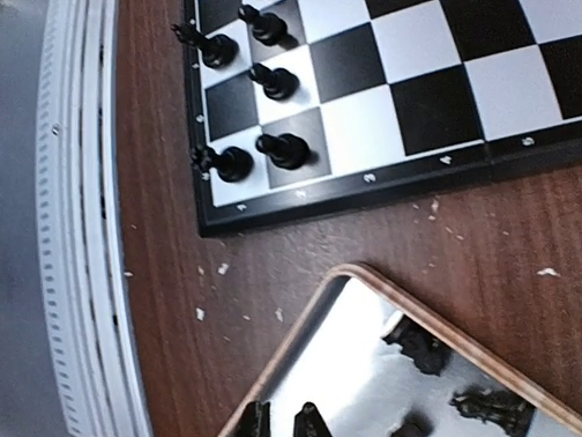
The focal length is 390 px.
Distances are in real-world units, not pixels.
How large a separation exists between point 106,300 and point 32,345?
0.158m

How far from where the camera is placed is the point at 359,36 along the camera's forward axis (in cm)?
15.6

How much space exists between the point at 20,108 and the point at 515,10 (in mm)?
454

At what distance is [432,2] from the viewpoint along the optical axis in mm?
141

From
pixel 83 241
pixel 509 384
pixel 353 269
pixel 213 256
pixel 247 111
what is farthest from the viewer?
pixel 83 241

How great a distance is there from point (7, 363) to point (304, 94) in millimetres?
462

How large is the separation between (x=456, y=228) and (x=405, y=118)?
0.162 feet

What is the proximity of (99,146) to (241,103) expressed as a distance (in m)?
0.148

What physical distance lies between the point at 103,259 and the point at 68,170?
3.48 inches

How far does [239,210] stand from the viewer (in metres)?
0.186

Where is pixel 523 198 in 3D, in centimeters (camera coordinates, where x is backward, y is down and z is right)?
(-13.9, -0.8, 9.4)

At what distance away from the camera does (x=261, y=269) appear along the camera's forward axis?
198mm

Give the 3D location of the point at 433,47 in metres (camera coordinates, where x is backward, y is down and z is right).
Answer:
(-0.141, -0.068, 0.058)

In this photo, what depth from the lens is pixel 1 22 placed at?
17.02 inches

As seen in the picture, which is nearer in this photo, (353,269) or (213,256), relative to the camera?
(353,269)

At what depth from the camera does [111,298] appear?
0.854 ft

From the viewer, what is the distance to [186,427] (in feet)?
0.735

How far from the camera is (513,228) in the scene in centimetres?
14.1

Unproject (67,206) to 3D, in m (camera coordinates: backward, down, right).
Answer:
(-0.288, -0.009, -0.184)

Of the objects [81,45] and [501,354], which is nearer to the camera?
[501,354]

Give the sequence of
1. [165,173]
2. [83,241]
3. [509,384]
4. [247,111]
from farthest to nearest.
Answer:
[83,241] > [165,173] > [247,111] > [509,384]

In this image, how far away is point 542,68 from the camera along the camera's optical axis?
12.1cm

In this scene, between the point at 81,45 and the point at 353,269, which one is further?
the point at 81,45
